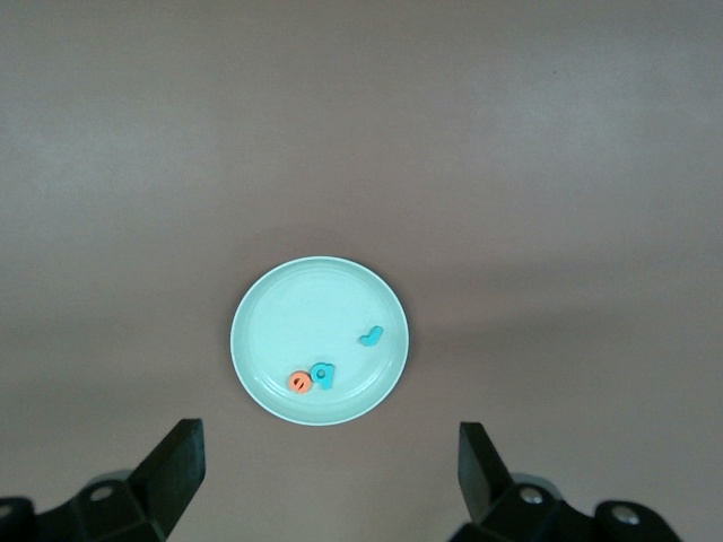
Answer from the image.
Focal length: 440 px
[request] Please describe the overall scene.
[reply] A round, pale turquoise plate rests on a plain greyish-brown surface and holds three small pieces, two blue and one orange. Two dark gripper fingers extend into view from the lower corners. The remainder of the surface is empty, with soft shadows and reflections.
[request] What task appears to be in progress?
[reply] A gripper appears to be positioned to handle the small letter- or number-shaped pieces on a plate.
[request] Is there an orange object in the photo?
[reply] Yes, there is.
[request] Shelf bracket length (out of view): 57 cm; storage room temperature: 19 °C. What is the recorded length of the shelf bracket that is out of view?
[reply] 57 cm.
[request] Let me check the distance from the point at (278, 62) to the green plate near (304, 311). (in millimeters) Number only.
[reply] 271
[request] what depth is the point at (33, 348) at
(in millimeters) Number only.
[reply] 485
